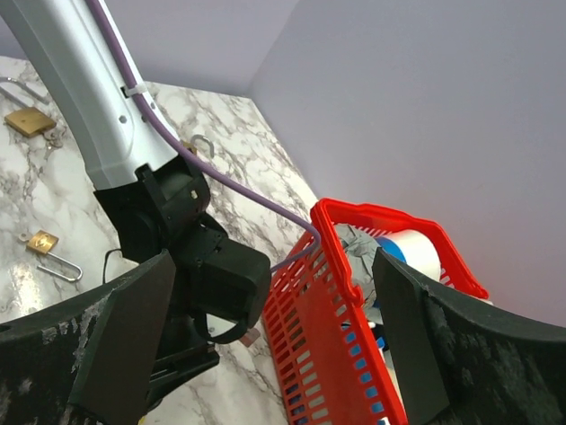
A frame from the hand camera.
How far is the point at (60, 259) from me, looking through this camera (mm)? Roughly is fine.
About 481 mm
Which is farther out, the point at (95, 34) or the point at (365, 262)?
The point at (365, 262)
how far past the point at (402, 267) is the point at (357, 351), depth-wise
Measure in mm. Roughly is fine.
About 285 mm
